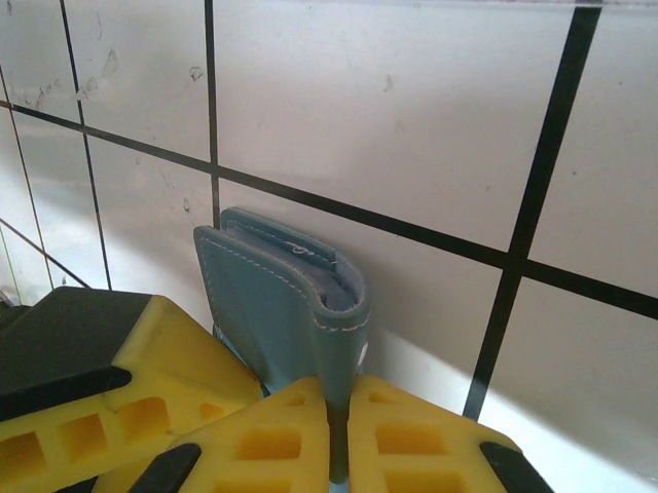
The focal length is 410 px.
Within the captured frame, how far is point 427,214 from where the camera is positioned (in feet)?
0.309

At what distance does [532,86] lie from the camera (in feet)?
0.242

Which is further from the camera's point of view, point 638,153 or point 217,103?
point 217,103

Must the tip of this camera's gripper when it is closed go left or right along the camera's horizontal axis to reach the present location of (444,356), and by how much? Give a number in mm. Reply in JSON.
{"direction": "right", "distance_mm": 27}

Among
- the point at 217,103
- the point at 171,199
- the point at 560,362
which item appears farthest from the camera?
the point at 171,199

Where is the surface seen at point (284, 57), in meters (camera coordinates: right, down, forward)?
(-0.012, -0.051, 0.107)

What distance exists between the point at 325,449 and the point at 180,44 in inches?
5.08

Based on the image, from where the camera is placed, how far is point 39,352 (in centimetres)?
8.7

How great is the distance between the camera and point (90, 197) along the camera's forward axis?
0.210m

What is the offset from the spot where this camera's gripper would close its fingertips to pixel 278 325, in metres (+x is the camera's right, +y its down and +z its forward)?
(-0.015, -0.016, 0.010)

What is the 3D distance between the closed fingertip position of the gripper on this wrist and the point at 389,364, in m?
0.026

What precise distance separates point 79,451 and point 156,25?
0.130 metres

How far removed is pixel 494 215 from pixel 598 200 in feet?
0.061

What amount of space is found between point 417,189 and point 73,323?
90 millimetres

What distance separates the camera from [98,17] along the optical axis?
0.517 feet

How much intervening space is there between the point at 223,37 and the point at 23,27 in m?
0.157

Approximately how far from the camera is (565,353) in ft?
0.274

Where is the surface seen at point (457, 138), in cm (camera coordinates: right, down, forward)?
(2.7, -2.4, 8.5)

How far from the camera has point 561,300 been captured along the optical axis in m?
0.081

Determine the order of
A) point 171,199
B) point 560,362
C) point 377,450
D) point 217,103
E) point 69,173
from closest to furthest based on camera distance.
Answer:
point 377,450 < point 560,362 < point 217,103 < point 171,199 < point 69,173

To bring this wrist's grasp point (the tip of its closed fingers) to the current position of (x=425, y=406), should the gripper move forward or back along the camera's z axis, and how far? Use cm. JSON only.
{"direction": "back", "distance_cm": 1.9}

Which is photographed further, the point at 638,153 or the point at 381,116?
the point at 381,116

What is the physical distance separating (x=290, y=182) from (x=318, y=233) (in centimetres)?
1.7

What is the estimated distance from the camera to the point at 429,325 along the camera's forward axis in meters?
0.103

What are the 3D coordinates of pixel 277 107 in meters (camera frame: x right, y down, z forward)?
(-0.014, -0.040, 0.113)

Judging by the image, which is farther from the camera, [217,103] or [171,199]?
[171,199]

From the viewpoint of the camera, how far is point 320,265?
10.9 cm
